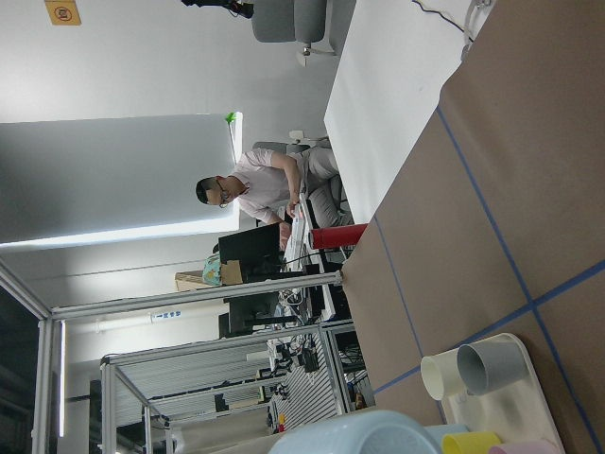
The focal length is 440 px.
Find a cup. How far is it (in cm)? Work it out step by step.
Location: (490, 366)
Opposite edges: (460, 374), (521, 352)
Apparent size = √((521 - 460)² + (374 - 352)²) = 65 px
True size ≈ 9.8 cm
Distance = focal length · true size / apparent size = 440 · 9.8 / 65 = 66.3 cm
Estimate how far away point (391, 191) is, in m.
1.053
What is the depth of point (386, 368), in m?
1.211
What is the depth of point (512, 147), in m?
0.649
